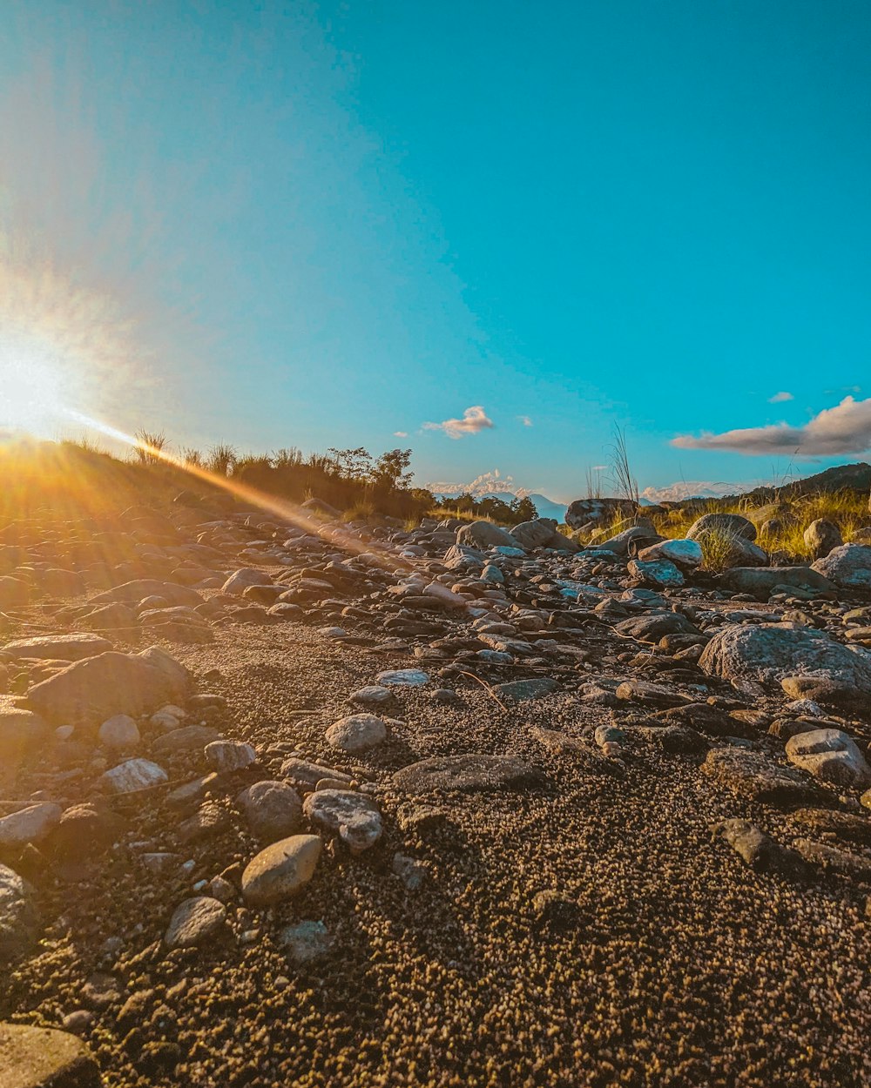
physical length of the gray rock at pixel [110, 688]	24 centimetres
the small stone at pixel [281, 869] width	5 centimetres
3D distance between the small stone at pixel [281, 869] and the gray rock at pixel [110, 688]	47 centimetres
depth of the gray rock at pixel [110, 688]	95 centimetres
